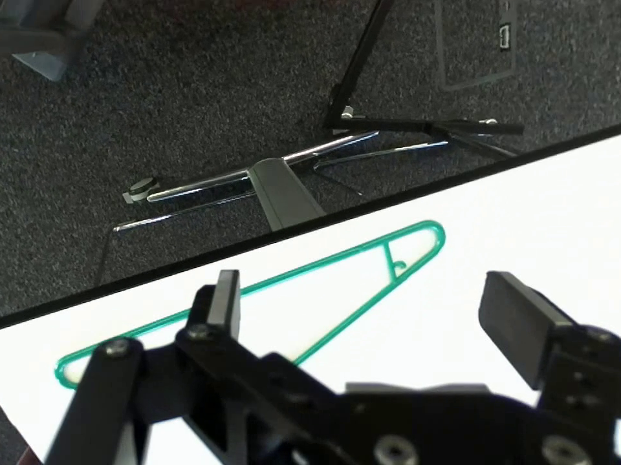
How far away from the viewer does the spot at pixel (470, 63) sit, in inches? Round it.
50 in
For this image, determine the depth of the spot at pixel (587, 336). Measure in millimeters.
127 mm
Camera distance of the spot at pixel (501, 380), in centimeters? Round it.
56 cm
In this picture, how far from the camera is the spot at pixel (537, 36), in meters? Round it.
1.29 m
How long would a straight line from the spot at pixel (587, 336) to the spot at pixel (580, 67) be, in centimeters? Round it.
148 cm
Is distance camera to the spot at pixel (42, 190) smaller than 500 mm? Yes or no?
no
